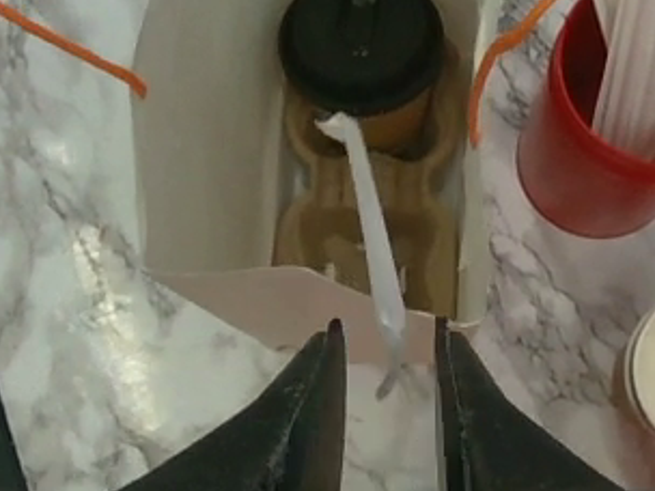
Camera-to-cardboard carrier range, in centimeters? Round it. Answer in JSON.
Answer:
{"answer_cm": 51}
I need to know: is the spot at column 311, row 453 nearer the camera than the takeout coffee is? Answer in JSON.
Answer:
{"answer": true}
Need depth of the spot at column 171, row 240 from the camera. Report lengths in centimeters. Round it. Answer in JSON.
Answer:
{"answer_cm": 30}
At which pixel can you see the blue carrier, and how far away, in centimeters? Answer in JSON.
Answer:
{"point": null, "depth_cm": null}
